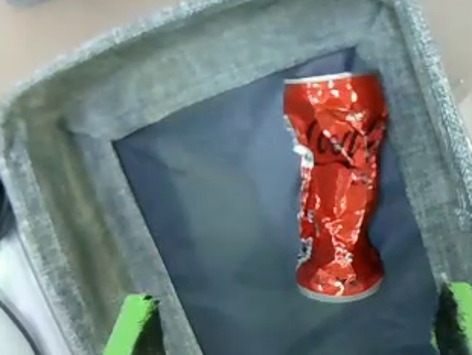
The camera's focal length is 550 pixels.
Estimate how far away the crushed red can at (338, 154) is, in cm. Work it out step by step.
True span ≈ 11.6 cm
Endpoints: (333, 75), (349, 299)
Span in the image = sqrt((349 - 333)^2 + (299 - 75)^2) = 225 px
Distance = focal length * true span / span in the image = 550 * 11.6 / 225 = 28.4 cm
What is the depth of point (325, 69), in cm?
31.2
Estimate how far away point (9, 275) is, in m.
0.524
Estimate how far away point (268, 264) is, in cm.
33.7
